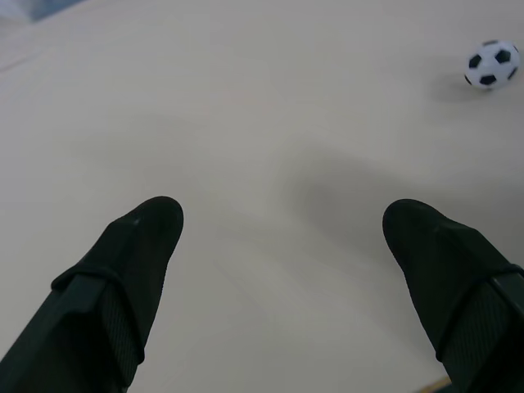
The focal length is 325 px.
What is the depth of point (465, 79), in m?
0.169
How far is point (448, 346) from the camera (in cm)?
7.1
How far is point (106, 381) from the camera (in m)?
0.063
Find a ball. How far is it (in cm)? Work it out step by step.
Position in the image: (492, 64)
Edges: (476, 51), (509, 80)
Size in the image = sqrt((509 - 476)^2 + (80 - 51)^2) = 44 px
Real size ≈ 2.2 cm
Depth = focal length * real size / size in the image = 325 * 2.2 / 44 = 16.3 cm
